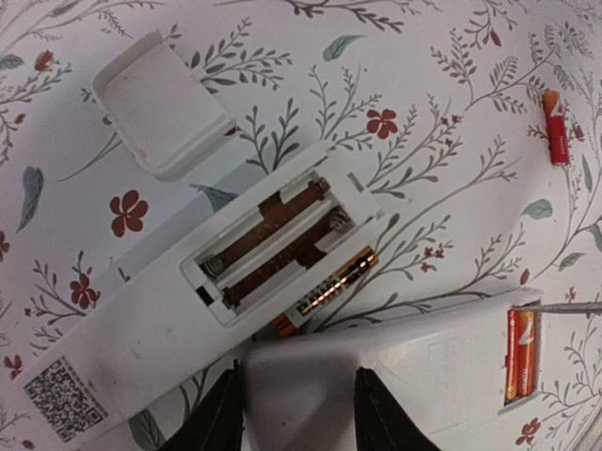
- How far does the camera sit from point <163, 197> in cm?
- 11cm
- Please estimate how far point <165, 399> lies from point <386, 123>. Give it in cm.
- 14cm
- Between point <557, 349> and point <398, 179>, what's the distance in cm?
- 13cm
- Looking at this photo, what's the depth of point <386, 123> in cm?
- 12cm
- What's the depth of point <557, 349> in this frame in cm?
- 13cm
- What's the distance to point <398, 179> from the camera position in cm?
- 12cm
